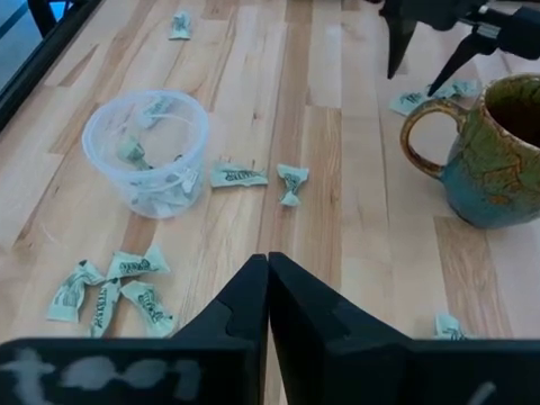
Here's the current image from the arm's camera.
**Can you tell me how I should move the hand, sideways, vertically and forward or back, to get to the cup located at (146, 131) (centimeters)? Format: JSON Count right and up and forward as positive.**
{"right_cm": -10.2, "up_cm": 0.2, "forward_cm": 26.9}

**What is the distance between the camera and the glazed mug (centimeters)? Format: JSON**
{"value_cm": 26.1}

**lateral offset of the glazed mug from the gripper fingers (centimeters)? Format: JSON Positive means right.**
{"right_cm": 19.3}

